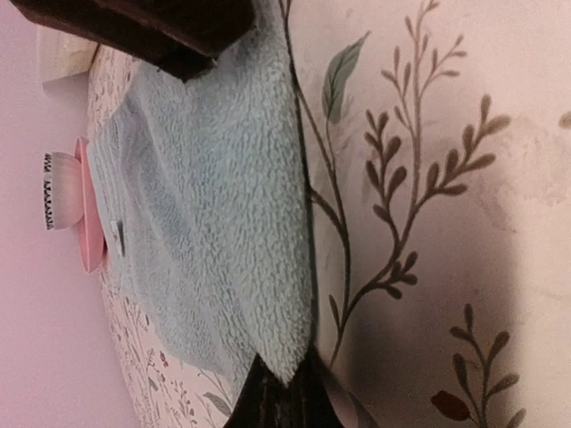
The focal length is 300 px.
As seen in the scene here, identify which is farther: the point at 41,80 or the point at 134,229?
the point at 41,80

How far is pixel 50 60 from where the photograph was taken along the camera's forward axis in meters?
0.355

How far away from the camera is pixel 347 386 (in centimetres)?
8.3

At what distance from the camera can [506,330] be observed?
50mm

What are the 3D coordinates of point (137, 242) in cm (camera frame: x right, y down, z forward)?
(-10.3, 2.4, 19.9)

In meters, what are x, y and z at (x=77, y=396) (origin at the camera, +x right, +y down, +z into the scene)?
(-0.377, 0.343, 0.397)

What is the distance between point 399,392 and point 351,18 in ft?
0.345

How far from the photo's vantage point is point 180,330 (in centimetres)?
15.5

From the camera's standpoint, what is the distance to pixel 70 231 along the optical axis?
45.7 centimetres

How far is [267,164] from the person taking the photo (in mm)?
96

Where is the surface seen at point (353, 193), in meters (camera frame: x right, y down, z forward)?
(0.019, -0.004, 0.078)

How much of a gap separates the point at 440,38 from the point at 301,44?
4.5 centimetres

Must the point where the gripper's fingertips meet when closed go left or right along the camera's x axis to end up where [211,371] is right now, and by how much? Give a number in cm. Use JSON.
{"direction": "left", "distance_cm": 3.8}

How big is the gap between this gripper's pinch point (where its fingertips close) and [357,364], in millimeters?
26

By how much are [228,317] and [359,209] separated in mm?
70

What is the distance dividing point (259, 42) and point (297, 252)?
0.232 ft

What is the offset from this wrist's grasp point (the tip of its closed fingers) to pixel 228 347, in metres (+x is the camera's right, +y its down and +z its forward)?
(-0.023, 0.006, 0.023)

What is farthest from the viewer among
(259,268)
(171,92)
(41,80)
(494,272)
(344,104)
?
(41,80)

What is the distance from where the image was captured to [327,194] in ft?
0.278

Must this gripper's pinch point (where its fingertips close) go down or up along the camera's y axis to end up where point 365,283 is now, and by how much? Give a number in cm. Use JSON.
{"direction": "up", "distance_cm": 3.2}

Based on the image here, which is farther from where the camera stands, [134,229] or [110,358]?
[110,358]

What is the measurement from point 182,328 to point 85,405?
1.636ft

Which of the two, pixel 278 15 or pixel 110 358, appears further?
pixel 110 358

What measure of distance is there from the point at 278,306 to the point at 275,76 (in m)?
0.073

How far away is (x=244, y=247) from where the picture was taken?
0.342ft

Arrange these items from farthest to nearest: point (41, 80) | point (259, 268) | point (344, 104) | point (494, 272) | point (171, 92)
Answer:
point (41, 80) → point (171, 92) → point (259, 268) → point (344, 104) → point (494, 272)

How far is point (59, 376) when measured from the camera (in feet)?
1.267
